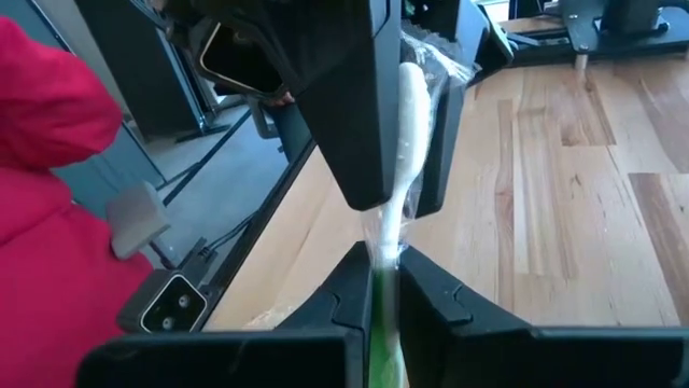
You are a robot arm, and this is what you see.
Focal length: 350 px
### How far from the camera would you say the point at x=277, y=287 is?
286 millimeters.

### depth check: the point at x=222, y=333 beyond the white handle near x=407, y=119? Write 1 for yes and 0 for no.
0

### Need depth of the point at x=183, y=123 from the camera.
2452 millimeters.

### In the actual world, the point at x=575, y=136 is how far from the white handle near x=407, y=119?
320 millimeters.

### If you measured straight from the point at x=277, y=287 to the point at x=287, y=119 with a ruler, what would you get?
873 millimeters.

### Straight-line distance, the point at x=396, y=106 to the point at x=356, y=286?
44 millimeters.

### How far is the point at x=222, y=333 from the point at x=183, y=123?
2734 millimeters.

